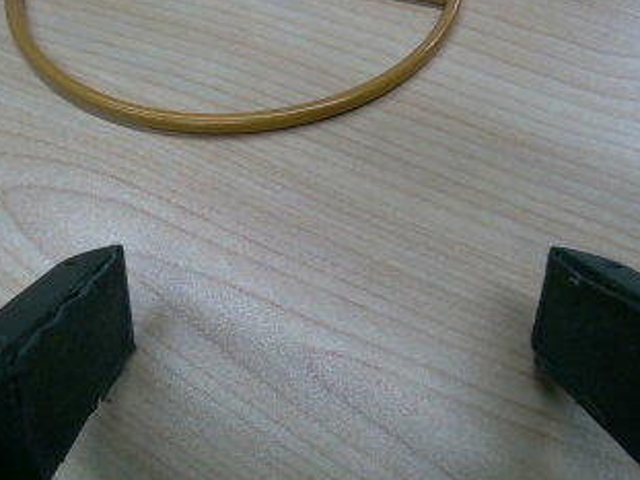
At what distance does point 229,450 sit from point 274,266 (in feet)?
0.156

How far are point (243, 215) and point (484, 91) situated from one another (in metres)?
0.098

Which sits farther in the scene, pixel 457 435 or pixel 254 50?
pixel 254 50

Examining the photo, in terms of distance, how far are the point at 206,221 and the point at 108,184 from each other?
0.113 feet

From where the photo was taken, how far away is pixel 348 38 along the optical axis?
0.173 meters

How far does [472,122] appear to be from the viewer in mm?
156

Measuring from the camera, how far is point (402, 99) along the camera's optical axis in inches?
6.23

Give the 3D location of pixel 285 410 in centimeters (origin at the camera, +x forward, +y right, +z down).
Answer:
(10.8, -0.9, 4.1)

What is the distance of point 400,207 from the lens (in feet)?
0.451

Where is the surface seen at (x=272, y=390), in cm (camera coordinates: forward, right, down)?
(11.0, -1.2, 3.7)

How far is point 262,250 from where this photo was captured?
5.02 inches

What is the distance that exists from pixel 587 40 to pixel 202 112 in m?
0.152

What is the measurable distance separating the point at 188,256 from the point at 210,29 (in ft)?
0.324

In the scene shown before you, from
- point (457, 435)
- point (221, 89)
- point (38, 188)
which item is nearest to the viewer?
point (457, 435)

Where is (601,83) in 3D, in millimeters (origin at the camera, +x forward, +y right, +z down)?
(170, 103, -58)

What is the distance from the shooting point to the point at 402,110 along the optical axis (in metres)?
0.156

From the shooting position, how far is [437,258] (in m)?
0.130

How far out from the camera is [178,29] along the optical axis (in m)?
0.171

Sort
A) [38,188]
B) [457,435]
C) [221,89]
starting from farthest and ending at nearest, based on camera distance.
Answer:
[221,89] → [38,188] → [457,435]

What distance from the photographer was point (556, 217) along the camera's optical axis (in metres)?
0.140

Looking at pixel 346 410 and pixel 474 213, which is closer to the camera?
pixel 346 410

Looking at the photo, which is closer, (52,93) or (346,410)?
(346,410)

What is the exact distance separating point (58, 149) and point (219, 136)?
2.05 inches
